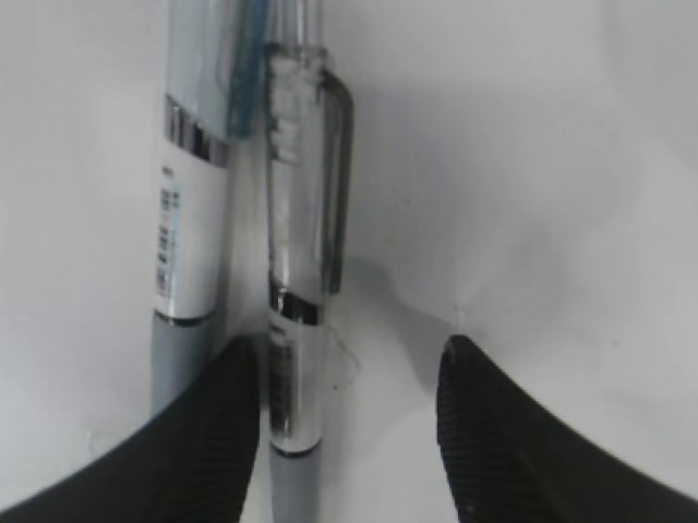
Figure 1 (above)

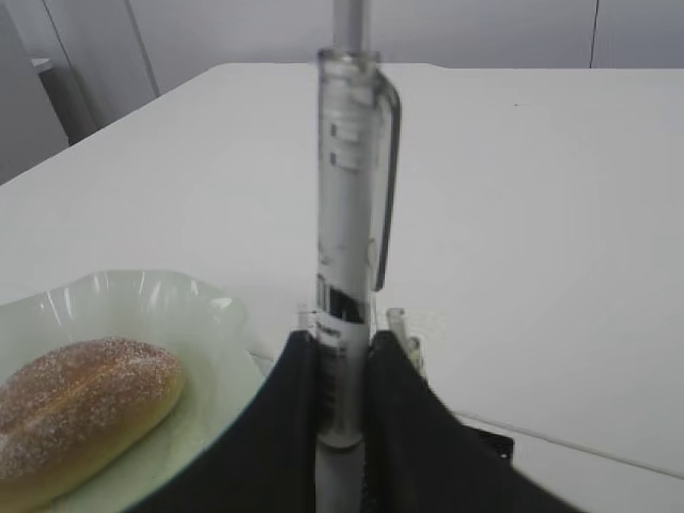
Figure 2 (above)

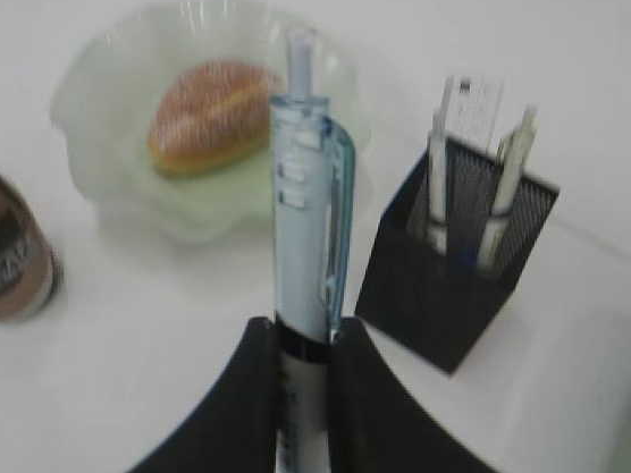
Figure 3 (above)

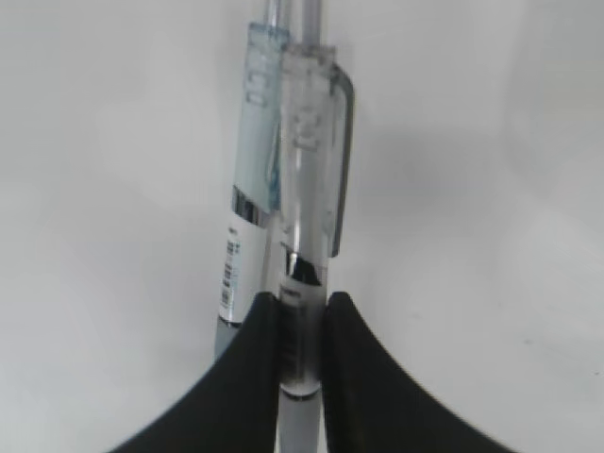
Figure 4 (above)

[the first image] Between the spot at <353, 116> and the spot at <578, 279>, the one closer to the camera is the spot at <353, 116>.
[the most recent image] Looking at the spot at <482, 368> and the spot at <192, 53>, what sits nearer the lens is the spot at <192, 53>.
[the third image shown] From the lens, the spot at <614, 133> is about 47 centimeters away.
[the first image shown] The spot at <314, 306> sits 11 centimeters from the camera.
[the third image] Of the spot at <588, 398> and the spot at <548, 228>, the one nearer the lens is the spot at <588, 398>.
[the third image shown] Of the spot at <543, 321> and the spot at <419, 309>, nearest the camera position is the spot at <419, 309>.
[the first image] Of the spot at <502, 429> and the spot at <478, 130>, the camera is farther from the spot at <478, 130>.
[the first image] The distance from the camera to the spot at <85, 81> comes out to 10 centimeters.
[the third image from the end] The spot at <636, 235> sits 40 centimeters from the camera.
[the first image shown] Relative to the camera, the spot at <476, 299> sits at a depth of 12 centimeters.
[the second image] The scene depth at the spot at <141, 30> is 108 centimeters.
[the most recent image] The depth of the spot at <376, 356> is 9 centimeters.
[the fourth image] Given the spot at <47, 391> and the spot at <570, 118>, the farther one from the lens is the spot at <47, 391>.
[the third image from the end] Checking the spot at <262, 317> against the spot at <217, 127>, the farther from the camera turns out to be the spot at <217, 127>.
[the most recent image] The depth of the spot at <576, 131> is 13 centimeters.
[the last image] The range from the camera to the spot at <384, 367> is 8 centimeters.
